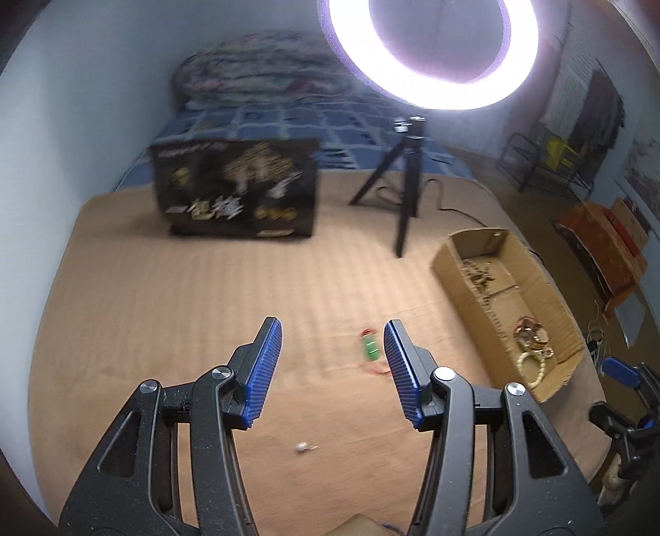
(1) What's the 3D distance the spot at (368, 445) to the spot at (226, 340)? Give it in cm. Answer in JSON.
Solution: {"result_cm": 18.8}
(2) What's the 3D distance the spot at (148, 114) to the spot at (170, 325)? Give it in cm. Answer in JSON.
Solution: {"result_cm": 74.6}
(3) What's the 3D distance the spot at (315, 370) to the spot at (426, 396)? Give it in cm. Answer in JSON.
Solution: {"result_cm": 19.9}
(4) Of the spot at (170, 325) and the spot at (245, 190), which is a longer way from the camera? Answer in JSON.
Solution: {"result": "spot at (245, 190)"}
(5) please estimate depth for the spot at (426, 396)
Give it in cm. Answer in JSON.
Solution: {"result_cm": 7.0}
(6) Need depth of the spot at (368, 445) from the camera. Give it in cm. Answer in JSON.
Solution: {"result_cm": 20.0}
